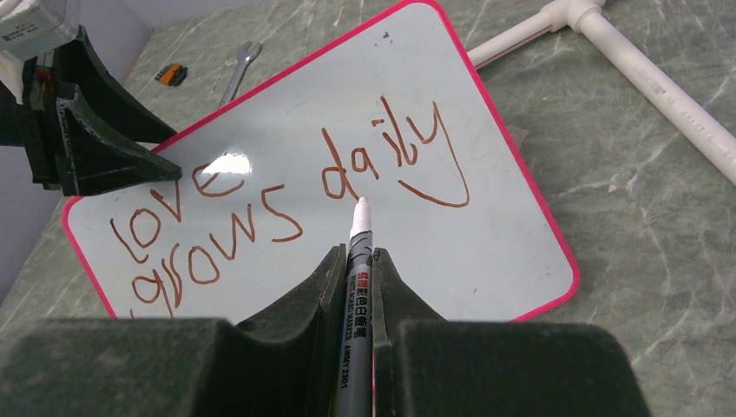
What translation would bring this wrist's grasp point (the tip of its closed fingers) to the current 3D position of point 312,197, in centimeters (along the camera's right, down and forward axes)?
(-5.1, -2.7, 19.5)

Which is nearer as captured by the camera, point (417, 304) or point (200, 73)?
point (417, 304)

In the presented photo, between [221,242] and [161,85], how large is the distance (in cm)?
56.5

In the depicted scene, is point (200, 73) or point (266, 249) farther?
point (200, 73)

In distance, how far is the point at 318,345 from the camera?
76 millimetres

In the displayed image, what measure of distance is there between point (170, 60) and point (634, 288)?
2.903ft

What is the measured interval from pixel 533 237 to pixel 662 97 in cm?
20.8

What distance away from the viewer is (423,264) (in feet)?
1.110

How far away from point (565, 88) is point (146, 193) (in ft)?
1.543

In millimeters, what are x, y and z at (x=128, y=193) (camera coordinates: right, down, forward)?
(-238, -13, 361)

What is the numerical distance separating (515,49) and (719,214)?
0.289 m

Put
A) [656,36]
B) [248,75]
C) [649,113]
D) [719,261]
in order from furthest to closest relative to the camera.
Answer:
1. [248,75]
2. [656,36]
3. [649,113]
4. [719,261]

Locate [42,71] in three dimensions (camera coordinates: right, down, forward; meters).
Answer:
(-0.220, -0.090, 0.247)

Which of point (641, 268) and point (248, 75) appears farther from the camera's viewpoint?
point (248, 75)

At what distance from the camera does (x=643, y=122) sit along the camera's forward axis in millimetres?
394

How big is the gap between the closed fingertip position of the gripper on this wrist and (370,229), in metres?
0.016

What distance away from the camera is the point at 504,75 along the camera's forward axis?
47.8cm

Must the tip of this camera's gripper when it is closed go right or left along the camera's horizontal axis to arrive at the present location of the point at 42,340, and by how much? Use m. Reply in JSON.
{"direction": "left", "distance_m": 0.024}

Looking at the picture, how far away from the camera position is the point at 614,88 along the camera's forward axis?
0.421m

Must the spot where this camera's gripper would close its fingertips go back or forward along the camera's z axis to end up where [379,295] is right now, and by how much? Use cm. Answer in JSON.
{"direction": "back", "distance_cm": 5.5}

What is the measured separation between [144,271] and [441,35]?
0.355 m

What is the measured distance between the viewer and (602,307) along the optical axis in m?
0.340

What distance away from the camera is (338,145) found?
0.339 metres

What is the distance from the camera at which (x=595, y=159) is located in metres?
0.396

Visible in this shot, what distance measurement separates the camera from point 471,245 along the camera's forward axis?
13.12 inches

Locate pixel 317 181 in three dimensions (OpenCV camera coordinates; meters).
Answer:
(-0.052, -0.023, 0.343)

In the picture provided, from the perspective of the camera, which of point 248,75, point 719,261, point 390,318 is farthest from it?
point 248,75
